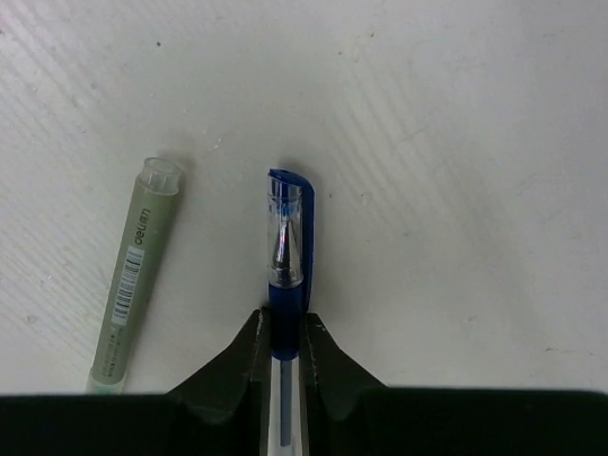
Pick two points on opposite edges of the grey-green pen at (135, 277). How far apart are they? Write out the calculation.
Physical size ≈ 1.2 cm
Opposite edges: (114, 273), (154, 282)
Size in the image = √((154 - 114)² + (282 - 273)²) = 41 px
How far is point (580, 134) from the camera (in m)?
0.119
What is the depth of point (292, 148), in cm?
11.9
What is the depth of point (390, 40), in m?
0.105
